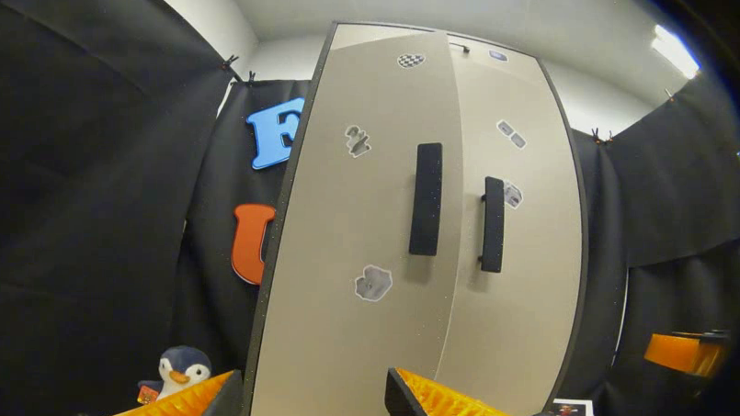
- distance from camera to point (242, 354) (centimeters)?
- 77.6 cm.
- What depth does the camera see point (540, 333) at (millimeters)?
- 350 mm.
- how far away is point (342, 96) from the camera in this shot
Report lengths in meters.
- 0.479 m.
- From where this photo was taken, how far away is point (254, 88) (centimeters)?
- 113.8 cm.
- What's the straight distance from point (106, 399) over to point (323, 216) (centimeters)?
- 86.4 cm.
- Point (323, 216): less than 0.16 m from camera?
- No.
